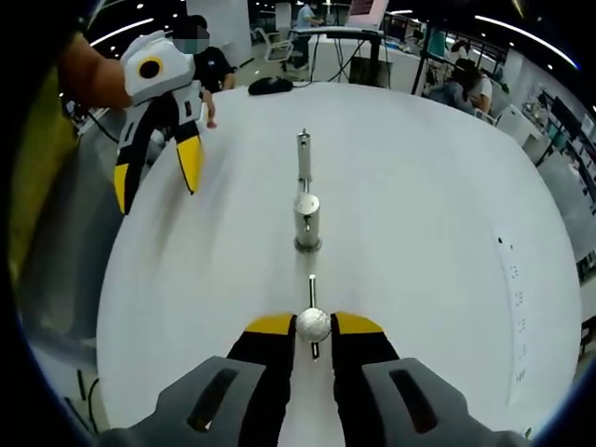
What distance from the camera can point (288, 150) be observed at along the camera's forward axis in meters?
0.270

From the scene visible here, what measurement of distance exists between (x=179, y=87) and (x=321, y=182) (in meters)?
0.205

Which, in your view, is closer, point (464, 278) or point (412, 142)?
point (464, 278)

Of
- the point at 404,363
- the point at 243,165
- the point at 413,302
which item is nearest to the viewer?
the point at 404,363

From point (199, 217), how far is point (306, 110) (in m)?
0.283

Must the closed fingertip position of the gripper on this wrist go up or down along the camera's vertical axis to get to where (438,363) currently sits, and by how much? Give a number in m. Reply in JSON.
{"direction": "down", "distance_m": 0.070}

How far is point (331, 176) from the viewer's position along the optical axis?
0.242 metres

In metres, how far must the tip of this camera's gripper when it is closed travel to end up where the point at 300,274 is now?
0.057

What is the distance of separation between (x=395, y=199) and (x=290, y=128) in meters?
0.205

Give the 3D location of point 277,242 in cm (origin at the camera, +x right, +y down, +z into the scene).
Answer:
(-2.9, 1.5, 19.5)

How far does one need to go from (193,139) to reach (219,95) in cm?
44.5

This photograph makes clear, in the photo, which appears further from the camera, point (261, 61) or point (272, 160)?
point (261, 61)

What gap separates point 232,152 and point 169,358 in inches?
11.36

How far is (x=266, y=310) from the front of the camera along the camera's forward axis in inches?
6.31

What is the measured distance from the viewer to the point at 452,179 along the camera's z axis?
9.68 inches

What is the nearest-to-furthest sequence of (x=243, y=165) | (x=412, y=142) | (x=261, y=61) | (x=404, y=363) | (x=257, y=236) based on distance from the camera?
(x=404, y=363), (x=257, y=236), (x=243, y=165), (x=412, y=142), (x=261, y=61)

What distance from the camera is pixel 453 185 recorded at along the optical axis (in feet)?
0.783

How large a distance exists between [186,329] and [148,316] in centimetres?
5.8

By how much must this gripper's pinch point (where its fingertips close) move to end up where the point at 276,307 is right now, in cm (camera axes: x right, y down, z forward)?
(-3.1, 0.9, 3.6)

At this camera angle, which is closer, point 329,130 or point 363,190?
point 363,190

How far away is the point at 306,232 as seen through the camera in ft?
0.519

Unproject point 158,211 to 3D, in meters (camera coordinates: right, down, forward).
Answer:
(-0.208, -0.022, 0.219)

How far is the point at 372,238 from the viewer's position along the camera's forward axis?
196 millimetres

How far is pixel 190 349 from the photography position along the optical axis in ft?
0.445

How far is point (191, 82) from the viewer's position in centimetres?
14.0

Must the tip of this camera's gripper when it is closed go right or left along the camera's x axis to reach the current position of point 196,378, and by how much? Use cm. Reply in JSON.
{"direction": "left", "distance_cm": 4.0}

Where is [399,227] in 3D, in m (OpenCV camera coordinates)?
(0.103, 0.001, 0.202)
